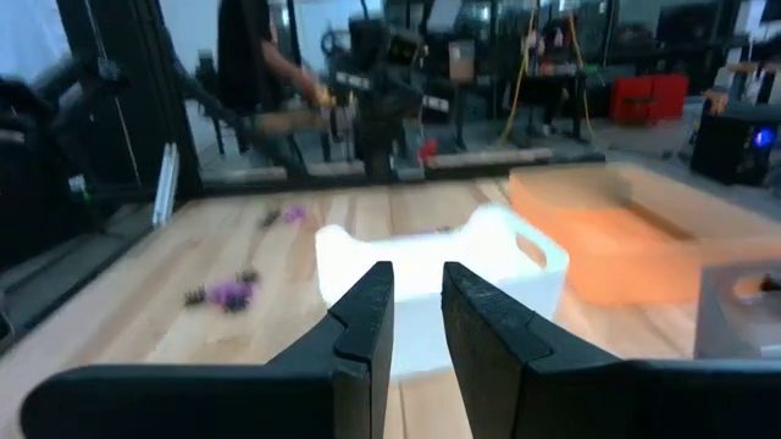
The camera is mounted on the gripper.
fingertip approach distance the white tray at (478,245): 29.0 cm
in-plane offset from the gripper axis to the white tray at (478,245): 8.5 cm to the right, 11.8 cm down
